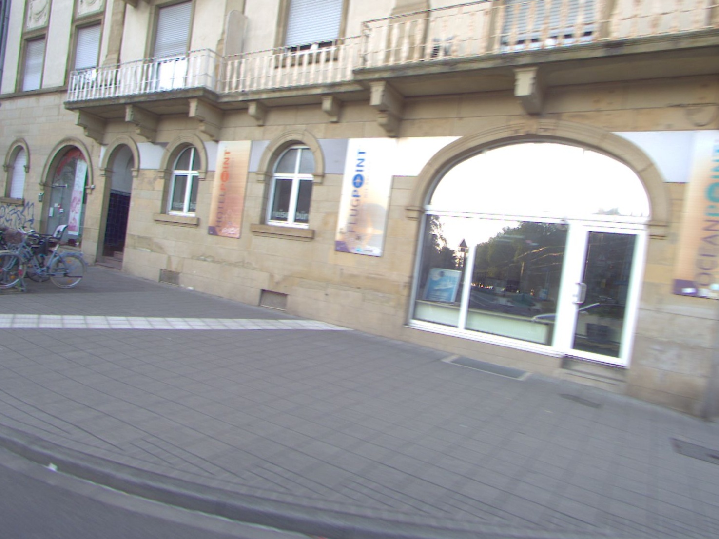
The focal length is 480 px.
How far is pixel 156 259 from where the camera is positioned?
12854 millimetres

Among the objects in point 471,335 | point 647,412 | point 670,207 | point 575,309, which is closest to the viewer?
point 647,412

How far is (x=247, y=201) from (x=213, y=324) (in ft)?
12.6

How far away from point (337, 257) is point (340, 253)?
12 cm

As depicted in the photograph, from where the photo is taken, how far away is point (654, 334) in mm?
6847

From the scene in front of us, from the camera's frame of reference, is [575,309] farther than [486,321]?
No

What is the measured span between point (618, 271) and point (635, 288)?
35 centimetres

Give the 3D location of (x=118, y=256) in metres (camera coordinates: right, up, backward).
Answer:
(-7.42, 0.40, -14.76)

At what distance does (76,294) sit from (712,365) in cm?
1087

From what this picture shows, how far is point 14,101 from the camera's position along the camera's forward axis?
1767cm

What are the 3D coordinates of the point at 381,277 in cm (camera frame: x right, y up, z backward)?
(43, -14, -919)

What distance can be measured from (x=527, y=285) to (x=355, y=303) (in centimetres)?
595

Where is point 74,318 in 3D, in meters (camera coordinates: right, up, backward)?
(-4.41, -0.73, -7.40)

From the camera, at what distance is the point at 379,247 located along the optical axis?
924cm

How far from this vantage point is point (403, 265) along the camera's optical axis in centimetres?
896

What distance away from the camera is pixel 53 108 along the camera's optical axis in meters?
16.2

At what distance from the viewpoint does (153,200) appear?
42.9 ft

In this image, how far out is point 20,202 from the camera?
16.8 m

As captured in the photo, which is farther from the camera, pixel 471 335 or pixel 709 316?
pixel 471 335

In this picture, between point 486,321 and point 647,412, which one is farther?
point 486,321

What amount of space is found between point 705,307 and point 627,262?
117 cm

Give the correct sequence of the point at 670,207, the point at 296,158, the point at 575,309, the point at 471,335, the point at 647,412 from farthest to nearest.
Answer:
the point at 296,158 → the point at 471,335 → the point at 575,309 → the point at 670,207 → the point at 647,412

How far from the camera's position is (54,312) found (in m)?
7.63
